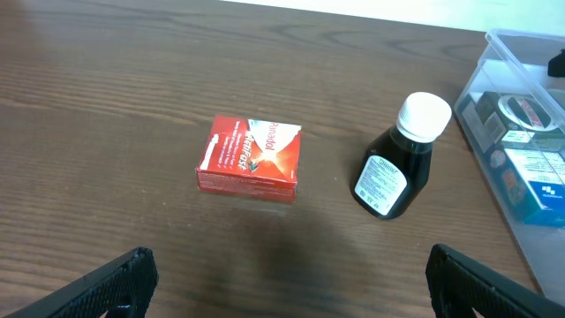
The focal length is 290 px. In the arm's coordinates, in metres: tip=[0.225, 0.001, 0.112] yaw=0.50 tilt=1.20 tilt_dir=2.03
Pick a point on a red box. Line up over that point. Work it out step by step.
Red box: pixel (248, 167)
Going straight down, the gripper lands: below the image
Error right in the image ~ -0.021 m
Error up in the image ~ 0.118 m
Image right, in the arm's axes = (cos(yaw), sin(yaw)) = (cos(0.50), sin(0.50)) = (0.878, 0.479)
Image up, in the arm's axes = (-sin(yaw), cos(yaw)) = (-0.479, 0.878)
Move = error right * image right + error up * image up = -0.021 * (0.878, 0.479) + 0.118 * (-0.479, 0.878) = (-0.075, 0.094) m
New position = tip + move = (0.225, 0.001) + (-0.075, 0.094) = (0.150, 0.095) m
Length of the move = sqrt((-0.075)**2 + 0.094**2) = 0.120 m
Lined up already (within 0.02 m)? 0.120 >= 0.02, so no
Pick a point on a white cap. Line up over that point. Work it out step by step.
White cap: pixel (425, 115)
Going straight down, the gripper lands: below the image
Error right in the image ~ 0.092 m
Error up in the image ~ 0.105 m
Image right, in the arm's axes = (cos(yaw), sin(yaw)) = (cos(0.50), sin(0.50)) = (0.878, 0.479)
Image up, in the arm's axes = (-sin(yaw), cos(yaw)) = (-0.479, 0.878)
Move = error right * image right + error up * image up = 0.092 * (0.878, 0.479) + 0.105 * (-0.479, 0.878) = (0.030, 0.136) m
New position = tip + move = (0.225, 0.001) + (0.030, 0.136) = (0.255, 0.137) m
Length of the move = sqrt(0.030**2 + 0.136**2) = 0.139 m
Lined up already (within 0.02 m)? 0.139 >= 0.02, so no
